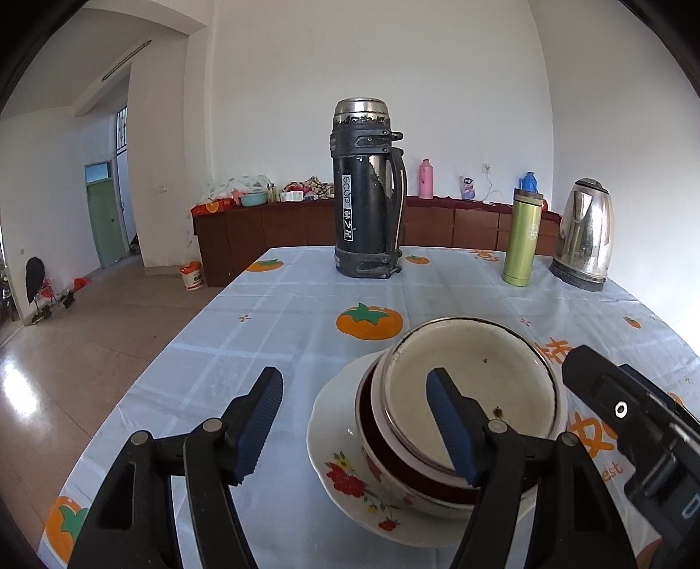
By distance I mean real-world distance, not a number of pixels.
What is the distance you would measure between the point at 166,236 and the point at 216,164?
119.7cm

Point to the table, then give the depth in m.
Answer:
(271, 306), 0.407 m

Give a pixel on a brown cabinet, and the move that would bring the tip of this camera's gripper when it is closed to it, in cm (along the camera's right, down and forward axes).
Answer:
[285,231], offset (-58.4, -63.7, 208.7)

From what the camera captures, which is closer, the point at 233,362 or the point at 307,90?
the point at 233,362

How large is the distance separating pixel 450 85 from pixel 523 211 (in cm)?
236.0

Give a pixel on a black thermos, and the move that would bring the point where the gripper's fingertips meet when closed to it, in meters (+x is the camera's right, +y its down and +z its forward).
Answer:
[367,187], offset (0.025, -0.227, 0.297)

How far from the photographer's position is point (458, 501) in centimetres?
8.4

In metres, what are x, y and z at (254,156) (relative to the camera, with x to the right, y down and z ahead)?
(-0.997, -1.471, 2.310)

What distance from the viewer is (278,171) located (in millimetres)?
2365

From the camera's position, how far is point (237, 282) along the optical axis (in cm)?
50.7

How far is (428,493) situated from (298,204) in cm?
227.6

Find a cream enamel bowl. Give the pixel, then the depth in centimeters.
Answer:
(473, 376), 16.4 centimeters

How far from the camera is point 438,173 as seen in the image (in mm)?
2197

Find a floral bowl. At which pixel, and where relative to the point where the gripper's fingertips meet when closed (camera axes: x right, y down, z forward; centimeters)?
(393, 477), offset (1.8, 4.3, -3.0)

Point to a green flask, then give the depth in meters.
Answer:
(523, 238), 0.420 meters

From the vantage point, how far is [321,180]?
2371mm

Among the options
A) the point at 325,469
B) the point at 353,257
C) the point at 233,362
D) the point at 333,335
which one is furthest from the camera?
the point at 353,257

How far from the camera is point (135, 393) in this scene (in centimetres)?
22.5

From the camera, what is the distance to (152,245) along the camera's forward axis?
287.6 cm

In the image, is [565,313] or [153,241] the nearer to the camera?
[565,313]

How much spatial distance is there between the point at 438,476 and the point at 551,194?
3048mm

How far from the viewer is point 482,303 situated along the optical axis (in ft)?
1.291

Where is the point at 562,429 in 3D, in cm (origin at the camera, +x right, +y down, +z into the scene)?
(11.0, 6.7, 9.7)
